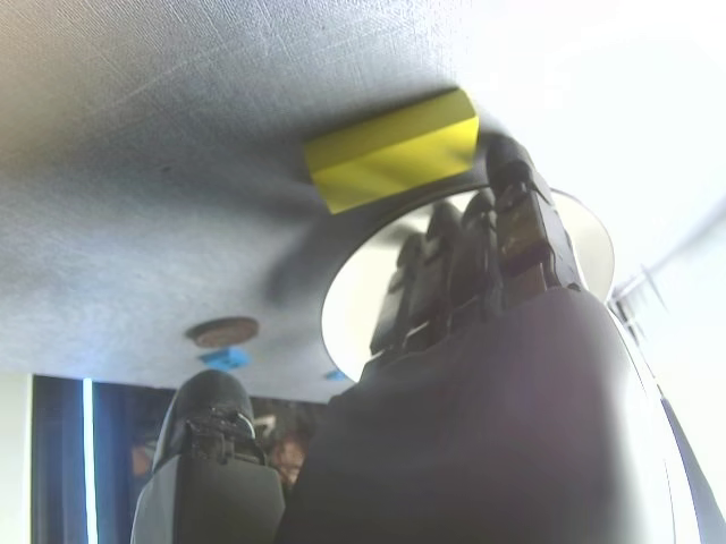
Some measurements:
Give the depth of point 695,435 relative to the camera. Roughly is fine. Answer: about 61 centimeters
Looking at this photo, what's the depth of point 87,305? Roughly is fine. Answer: about 19 centimeters
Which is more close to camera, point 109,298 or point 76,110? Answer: point 76,110
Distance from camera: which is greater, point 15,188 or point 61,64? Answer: point 15,188
